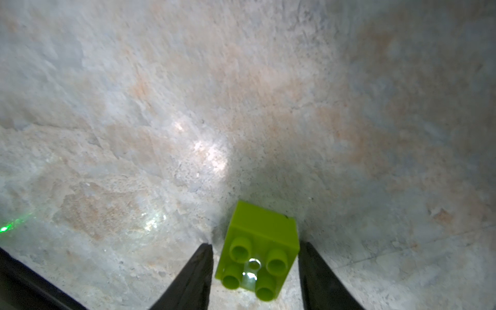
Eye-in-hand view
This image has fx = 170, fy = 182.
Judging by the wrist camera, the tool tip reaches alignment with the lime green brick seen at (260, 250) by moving up.
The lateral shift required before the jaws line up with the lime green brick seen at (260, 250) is 3 millimeters right.
